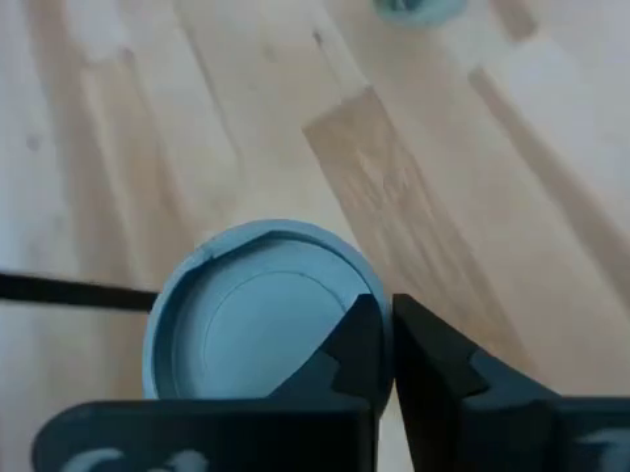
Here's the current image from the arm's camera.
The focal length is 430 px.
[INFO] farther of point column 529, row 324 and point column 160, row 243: point column 160, row 243
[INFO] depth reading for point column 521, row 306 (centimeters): 17.2
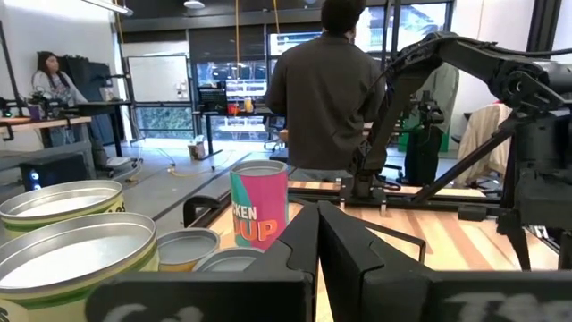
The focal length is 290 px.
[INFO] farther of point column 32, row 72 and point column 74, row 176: point column 32, row 72
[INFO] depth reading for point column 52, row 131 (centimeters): 320.6
